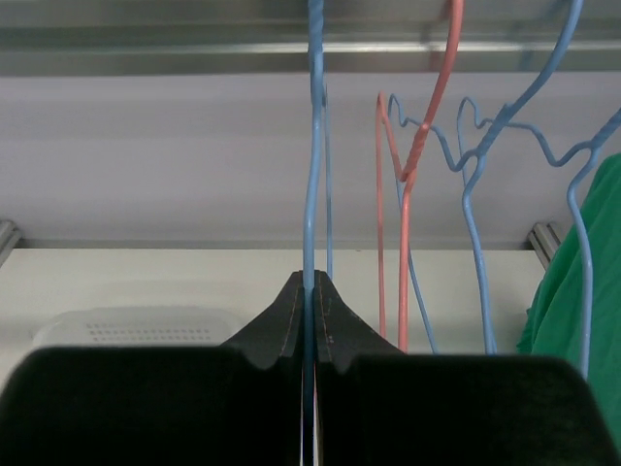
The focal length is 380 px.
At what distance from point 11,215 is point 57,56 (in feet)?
2.268

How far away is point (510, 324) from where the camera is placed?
0.599m

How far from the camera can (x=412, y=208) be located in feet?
2.176

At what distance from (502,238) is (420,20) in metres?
0.659

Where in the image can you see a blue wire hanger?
(315, 146)

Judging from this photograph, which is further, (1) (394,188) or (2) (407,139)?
(1) (394,188)

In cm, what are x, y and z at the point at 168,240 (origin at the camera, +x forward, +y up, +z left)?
(72.8, -0.5, 27.6)

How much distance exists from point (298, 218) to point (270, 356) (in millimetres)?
617

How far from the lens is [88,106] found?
1.716 feet

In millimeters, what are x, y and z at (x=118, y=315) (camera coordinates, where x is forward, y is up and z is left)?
(501, -103, 257)

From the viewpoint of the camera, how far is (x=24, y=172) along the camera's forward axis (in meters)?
0.612

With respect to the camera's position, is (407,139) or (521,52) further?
(407,139)

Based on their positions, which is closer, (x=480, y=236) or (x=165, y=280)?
(x=165, y=280)

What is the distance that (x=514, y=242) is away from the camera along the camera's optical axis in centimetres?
72.0

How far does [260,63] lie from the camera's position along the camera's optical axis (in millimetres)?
160

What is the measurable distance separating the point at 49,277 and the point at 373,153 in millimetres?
601

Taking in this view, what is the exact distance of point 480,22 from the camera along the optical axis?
0.147 meters

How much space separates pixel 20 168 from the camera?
60.6cm
